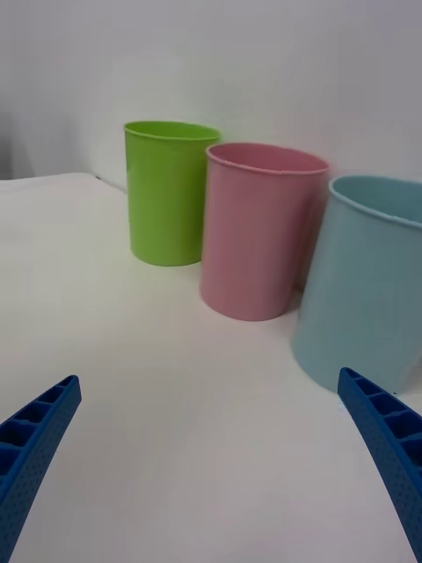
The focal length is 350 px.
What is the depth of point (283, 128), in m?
0.522
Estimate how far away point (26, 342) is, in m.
0.432
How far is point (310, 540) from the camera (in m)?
0.275
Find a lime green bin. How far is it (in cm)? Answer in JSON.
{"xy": [165, 198], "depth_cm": 55.4}
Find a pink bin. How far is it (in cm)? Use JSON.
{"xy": [254, 237], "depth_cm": 44.2}
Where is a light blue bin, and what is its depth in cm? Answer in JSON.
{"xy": [369, 299], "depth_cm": 33.8}
